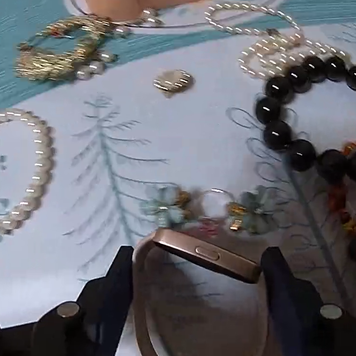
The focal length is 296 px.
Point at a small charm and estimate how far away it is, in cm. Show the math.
Pixel: (173, 80)
Endpoints: (154, 87), (192, 76)
Size in pixels = √((192 - 154)² + (87 - 76)²) = 40 px
Real size ≈ 2.3 cm
Distance = focal length × real size / size in pixels = 296 × 2.3 / 40 = 17.0 cm
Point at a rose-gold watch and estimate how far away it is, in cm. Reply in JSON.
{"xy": [204, 256], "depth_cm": 11.1}
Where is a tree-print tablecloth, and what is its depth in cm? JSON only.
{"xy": [111, 152], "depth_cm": 15.0}
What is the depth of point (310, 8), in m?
0.19
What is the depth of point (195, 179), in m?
0.14
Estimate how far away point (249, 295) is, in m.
0.12
